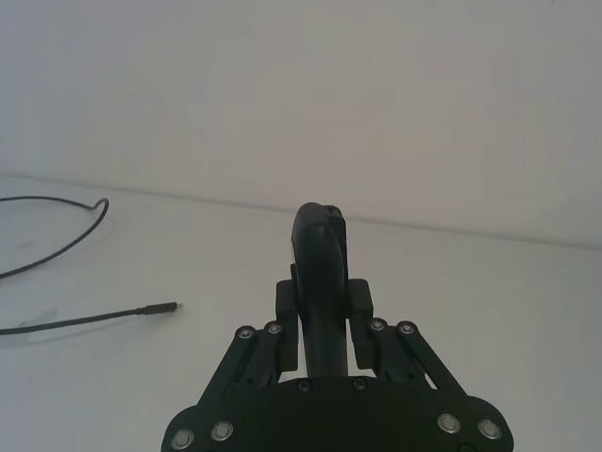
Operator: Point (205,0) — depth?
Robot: Approximately 21.7 in.
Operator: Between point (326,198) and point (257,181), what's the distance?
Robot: Best guess: 4.6 in.
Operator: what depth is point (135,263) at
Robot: Maybe 19.6 in.
